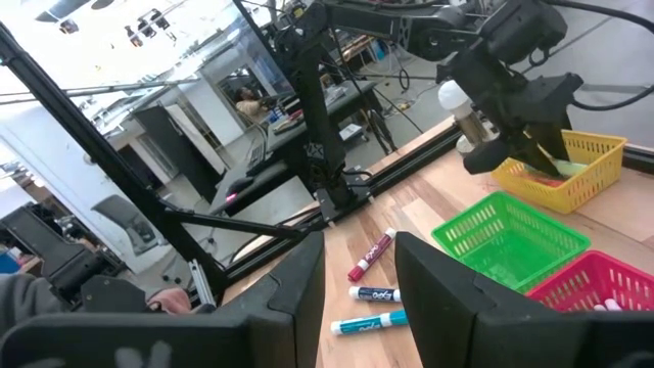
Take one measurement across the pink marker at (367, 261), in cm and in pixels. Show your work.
Actual size ≈ 12.2 cm
Edge pixels: (350, 281), (394, 230)
Apparent size = √((394 − 350)² + (281 − 230)²) = 67 px
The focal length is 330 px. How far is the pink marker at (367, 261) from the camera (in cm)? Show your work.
Distance = focal length × actual size ÷ apparent size = 330 × 12.2 ÷ 67 = 60.1 cm
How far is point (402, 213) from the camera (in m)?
0.653
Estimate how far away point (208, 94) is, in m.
4.177
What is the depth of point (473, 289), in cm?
6.6
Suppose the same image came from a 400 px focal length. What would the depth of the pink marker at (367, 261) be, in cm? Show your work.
Distance = focal length × actual size ÷ apparent size = 400 × 12.2 ÷ 67 = 72.8 cm
